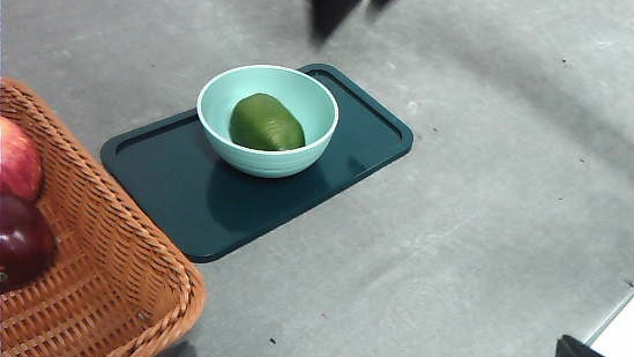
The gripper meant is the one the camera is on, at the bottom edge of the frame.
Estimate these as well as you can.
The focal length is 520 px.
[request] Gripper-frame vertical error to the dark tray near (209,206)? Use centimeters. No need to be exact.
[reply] down 7
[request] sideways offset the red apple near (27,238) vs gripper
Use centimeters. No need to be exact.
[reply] left 23
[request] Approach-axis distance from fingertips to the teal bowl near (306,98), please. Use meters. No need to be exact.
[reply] 0.40
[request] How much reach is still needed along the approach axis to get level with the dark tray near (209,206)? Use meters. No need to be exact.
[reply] 0.32
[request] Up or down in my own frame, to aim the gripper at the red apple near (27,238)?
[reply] down
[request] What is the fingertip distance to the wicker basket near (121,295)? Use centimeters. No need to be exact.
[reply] 31
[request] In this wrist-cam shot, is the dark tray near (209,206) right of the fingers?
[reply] no
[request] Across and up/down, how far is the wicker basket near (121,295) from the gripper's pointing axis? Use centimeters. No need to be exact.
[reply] left 18; down 11
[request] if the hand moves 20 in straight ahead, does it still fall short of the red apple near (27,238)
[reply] no
